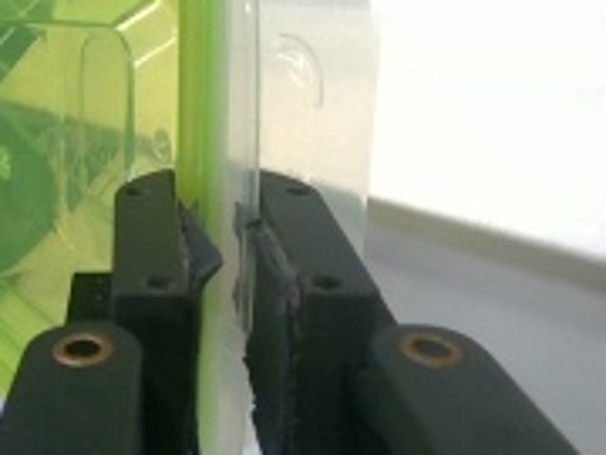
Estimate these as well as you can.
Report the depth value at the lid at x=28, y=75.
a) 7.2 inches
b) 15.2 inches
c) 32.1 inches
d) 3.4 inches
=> a)
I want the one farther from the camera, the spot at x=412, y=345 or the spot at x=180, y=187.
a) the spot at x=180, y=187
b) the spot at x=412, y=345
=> a)
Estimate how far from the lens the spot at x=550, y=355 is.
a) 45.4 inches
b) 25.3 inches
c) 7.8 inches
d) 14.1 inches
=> d)
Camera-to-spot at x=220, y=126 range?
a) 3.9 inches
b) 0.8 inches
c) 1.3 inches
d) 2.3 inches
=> a)
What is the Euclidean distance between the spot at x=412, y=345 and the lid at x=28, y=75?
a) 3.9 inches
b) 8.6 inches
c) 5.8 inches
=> c)
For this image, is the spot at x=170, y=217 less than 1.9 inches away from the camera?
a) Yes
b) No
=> b)
